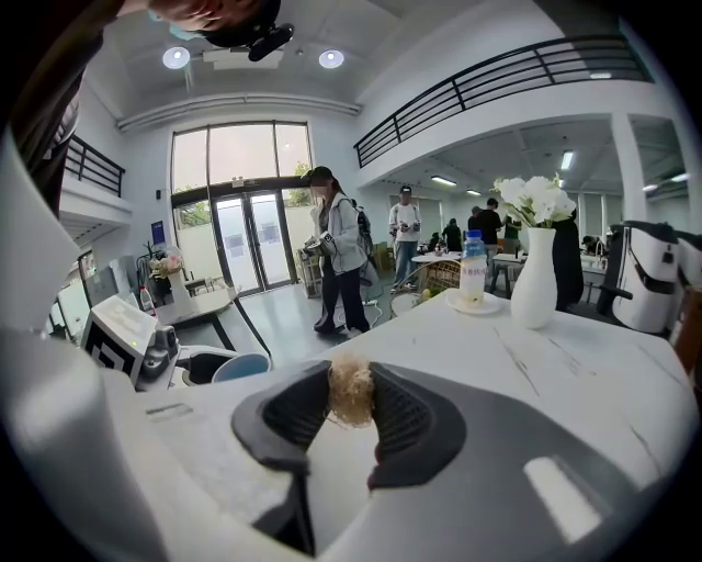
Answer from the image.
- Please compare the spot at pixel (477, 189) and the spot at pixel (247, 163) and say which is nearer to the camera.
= spot at pixel (247, 163)
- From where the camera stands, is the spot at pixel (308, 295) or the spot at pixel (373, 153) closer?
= spot at pixel (308, 295)
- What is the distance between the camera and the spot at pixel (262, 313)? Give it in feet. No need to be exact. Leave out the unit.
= 9
